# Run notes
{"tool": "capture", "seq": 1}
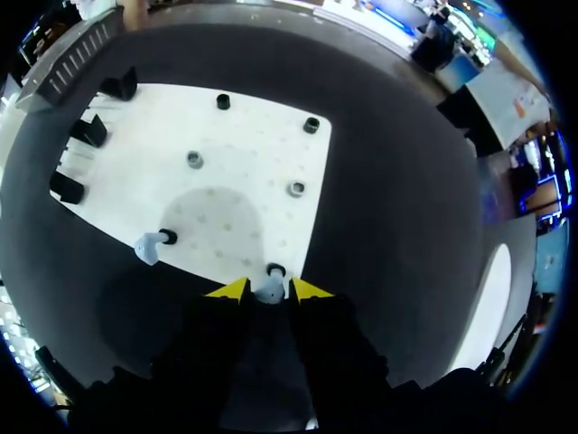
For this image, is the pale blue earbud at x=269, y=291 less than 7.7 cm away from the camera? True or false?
False.
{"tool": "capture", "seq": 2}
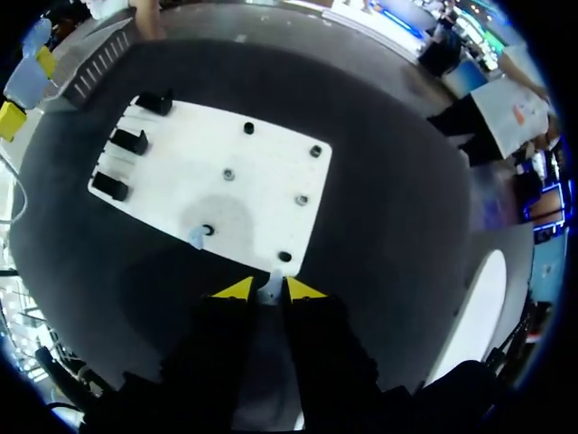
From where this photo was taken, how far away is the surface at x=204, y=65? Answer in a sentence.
The surface at x=204, y=65 sits about 21.8 cm away.
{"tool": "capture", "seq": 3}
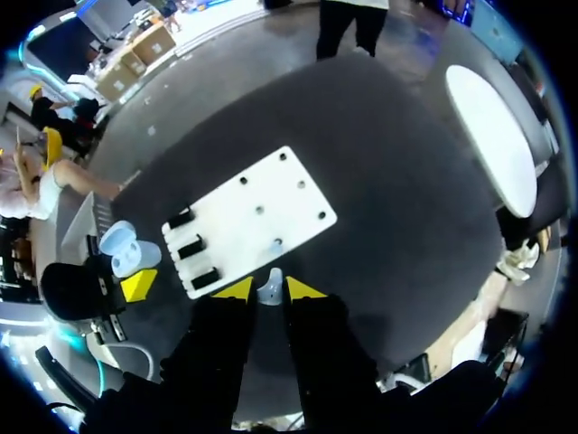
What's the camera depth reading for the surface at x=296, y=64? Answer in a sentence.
Its depth is about 129.4 cm.
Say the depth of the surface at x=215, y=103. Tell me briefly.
133.5 cm.
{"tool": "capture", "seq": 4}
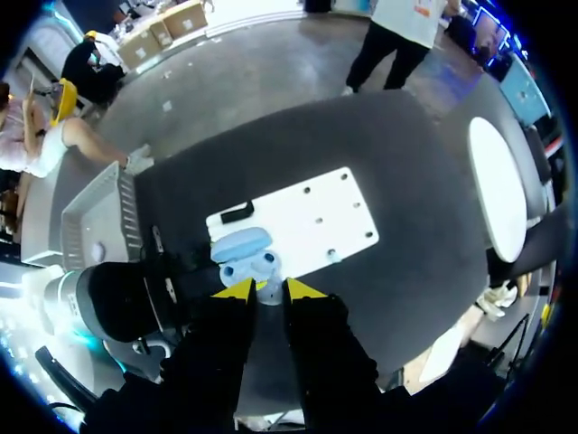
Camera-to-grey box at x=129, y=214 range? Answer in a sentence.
That's 32.8 cm.
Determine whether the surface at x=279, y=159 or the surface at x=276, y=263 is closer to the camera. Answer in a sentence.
The surface at x=276, y=263 sits closer.
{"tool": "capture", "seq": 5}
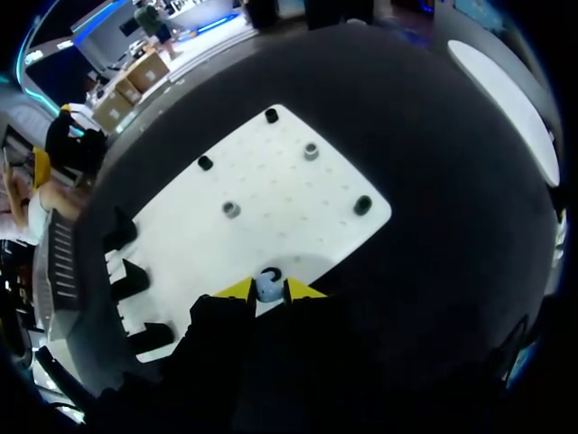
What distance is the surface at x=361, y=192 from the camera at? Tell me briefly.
About 13.0 cm.
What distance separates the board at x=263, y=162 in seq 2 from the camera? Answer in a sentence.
The camera is 19.9 cm from the board at x=263, y=162 in seq 2.
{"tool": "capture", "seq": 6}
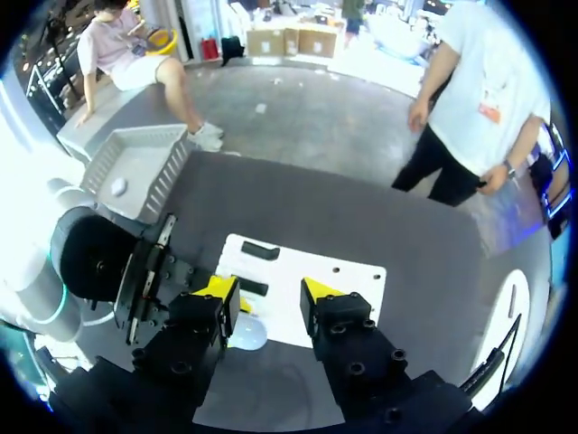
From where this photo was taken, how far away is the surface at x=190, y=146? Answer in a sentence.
That's 41.8 cm.
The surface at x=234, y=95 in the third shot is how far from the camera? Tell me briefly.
131.8 cm, roughly.
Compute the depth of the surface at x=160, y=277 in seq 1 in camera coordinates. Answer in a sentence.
I'd estimate 11.9 cm.
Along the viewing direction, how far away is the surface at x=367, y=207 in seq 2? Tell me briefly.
About 21.1 cm.
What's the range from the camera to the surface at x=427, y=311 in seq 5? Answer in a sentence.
I'd estimate 9.3 cm.
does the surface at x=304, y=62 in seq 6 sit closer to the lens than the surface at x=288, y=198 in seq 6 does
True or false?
False.
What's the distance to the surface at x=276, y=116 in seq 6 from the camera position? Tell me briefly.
155.0 cm.
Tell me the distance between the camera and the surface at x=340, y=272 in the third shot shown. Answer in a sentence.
Its depth is about 27.6 cm.
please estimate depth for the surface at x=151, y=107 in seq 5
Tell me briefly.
180.9 cm or so.
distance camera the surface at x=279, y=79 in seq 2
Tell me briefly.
Maybe 22.7 cm.
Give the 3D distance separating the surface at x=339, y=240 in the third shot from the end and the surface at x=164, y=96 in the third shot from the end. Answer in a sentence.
I'd say 201.9 cm.
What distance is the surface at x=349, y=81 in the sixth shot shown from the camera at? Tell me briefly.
Roughly 187.6 cm from the viewpoint.
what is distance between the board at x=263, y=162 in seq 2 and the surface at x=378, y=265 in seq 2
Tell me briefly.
Approximately 18.0 cm.
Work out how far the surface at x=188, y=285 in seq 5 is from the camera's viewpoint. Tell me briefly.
13.9 cm, roughly.
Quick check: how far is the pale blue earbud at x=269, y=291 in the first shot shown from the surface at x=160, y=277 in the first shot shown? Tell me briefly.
8.8 cm or so.
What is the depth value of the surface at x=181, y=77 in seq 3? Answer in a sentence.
I'd say 155.0 cm.
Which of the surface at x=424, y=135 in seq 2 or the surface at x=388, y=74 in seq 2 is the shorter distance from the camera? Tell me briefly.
Closer: the surface at x=424, y=135 in seq 2
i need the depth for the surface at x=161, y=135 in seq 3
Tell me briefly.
137.7 cm from the camera.
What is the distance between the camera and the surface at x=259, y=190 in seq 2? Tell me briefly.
19.4 cm.
